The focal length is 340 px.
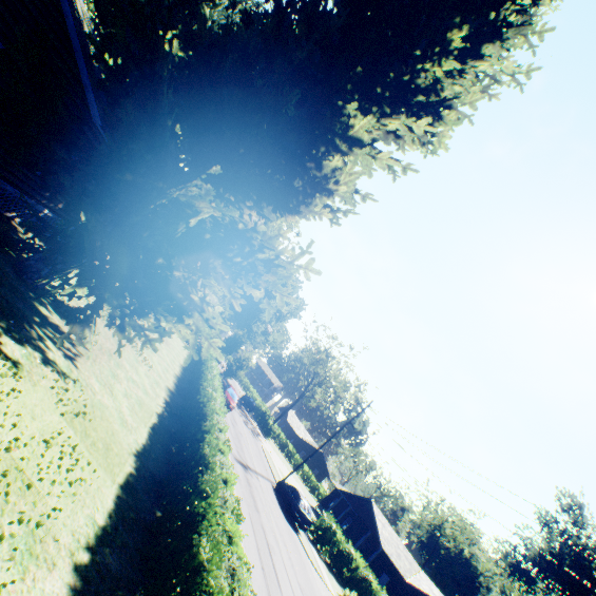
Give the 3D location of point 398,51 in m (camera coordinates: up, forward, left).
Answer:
(8.47, 11.33, -3.42)

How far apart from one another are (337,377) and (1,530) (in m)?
67.1

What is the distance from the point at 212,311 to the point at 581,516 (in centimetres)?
6535

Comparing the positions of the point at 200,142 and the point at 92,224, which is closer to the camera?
the point at 92,224

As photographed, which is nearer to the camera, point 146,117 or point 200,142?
point 146,117

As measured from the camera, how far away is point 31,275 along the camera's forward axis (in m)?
10.2

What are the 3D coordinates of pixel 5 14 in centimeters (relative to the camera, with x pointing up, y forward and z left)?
(798, 899, 822)

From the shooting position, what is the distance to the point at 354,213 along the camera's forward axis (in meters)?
15.6

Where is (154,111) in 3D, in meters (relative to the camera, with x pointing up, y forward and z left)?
(4.22, 7.38, 3.25)

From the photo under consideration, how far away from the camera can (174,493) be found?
28.5ft

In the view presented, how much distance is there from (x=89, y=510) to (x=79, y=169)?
7484 mm

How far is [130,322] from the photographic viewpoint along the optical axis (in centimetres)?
863

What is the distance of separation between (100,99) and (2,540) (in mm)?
10939

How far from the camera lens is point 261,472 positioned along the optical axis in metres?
27.9

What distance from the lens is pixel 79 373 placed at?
31.3ft

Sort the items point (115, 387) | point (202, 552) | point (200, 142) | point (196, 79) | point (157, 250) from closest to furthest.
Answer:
1. point (202, 552)
2. point (196, 79)
3. point (200, 142)
4. point (115, 387)
5. point (157, 250)

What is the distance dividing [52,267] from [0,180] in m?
3.40

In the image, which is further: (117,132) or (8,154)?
(8,154)

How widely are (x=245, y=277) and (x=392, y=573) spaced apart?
40753 millimetres

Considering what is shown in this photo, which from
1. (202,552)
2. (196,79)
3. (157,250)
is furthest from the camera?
(157,250)

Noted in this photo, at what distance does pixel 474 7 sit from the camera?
1148cm

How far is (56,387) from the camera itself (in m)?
7.98

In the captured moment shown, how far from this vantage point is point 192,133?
10317 mm
